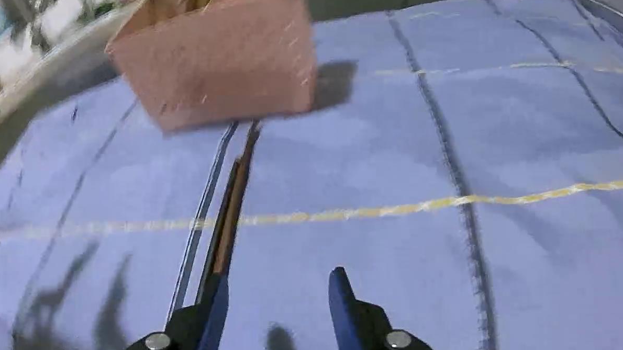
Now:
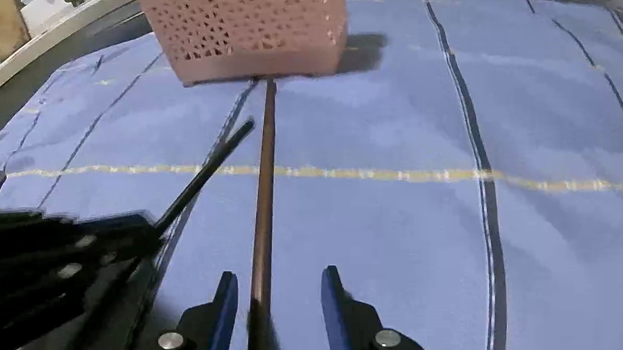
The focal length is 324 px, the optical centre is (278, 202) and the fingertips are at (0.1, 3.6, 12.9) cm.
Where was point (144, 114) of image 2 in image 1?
[129, 167]
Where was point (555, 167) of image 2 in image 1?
[532, 180]
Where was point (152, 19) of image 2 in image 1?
[124, 73]
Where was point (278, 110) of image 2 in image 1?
[258, 154]
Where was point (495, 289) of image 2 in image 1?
[485, 307]
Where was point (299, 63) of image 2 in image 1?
[273, 104]
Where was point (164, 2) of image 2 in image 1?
[136, 55]
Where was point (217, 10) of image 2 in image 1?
[188, 61]
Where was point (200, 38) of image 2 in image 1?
[175, 89]
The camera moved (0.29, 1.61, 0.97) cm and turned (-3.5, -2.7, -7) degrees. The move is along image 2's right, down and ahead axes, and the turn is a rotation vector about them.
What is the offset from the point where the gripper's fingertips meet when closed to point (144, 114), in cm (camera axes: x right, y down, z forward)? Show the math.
Same point in image 1: (129, 167)
Lens distortion: too large to triangulate
Depth ≈ 27.0 cm
Right of the camera ≈ -12.3 cm
Down from the camera ≈ -8.1 cm
Offset = (right, down, depth) − fingertips = (-12.3, -8.1, 27.0) − (0.1, 3.6, 12.9) = (-12.4, -11.7, 14.1) cm
Between the fingers? no
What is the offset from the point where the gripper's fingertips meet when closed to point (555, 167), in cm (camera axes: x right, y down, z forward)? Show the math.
Same point in image 1: (532, 180)
Lens distortion: too large to triangulate
Depth ≈ 13.2 cm
Right of the camera ≈ 15.7 cm
Down from the camera ≈ -2.0 cm
Offset = (right, down, depth) − fingertips = (15.7, -2.0, 13.2) − (0.1, 3.6, 12.9) = (15.6, -5.6, 0.3) cm
Between the fingers? no
